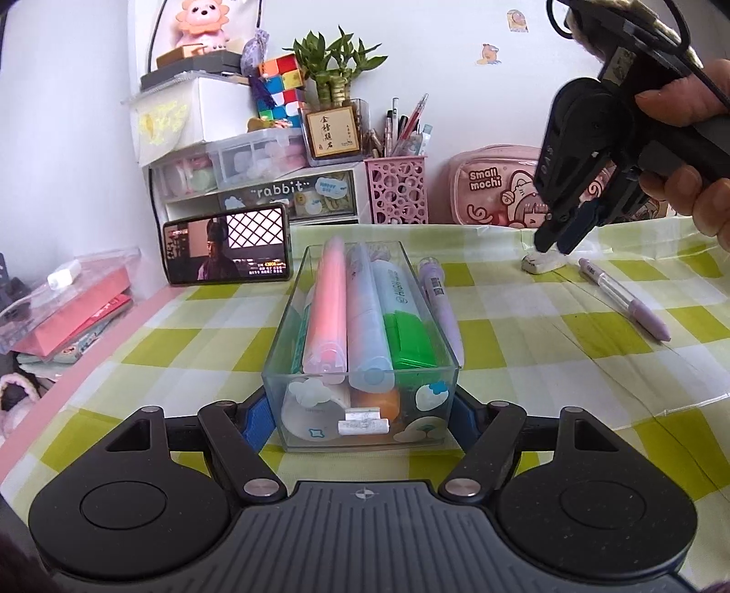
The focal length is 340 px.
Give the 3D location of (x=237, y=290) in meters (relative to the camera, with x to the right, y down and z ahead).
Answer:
(-0.126, -0.017, 0.322)

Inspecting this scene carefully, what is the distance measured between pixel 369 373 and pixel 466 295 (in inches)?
6.72

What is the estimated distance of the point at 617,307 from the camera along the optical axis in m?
0.215

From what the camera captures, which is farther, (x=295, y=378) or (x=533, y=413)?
(x=533, y=413)

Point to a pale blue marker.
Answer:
(365, 314)

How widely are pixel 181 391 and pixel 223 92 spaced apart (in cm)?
29.4

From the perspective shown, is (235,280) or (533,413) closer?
(533,413)

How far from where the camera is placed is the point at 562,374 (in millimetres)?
165

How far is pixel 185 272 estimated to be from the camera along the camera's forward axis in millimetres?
346

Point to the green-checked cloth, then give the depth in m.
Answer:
(547,374), 0.167 m

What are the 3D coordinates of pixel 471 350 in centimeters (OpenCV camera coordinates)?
(6.4, 2.5, 19.8)

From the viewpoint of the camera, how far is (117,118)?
0.407m

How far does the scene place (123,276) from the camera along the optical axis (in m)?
0.494

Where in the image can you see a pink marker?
[325,300]

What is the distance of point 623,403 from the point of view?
134mm

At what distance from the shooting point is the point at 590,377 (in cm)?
15.7

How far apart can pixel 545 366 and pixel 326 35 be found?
0.461m

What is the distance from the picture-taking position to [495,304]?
24.4 cm

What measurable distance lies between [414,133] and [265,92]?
0.190m

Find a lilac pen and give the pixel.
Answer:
(440, 305)

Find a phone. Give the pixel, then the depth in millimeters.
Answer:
[226, 243], 327 millimeters

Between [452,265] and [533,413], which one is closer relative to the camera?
[533,413]

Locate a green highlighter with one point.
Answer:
[404, 319]
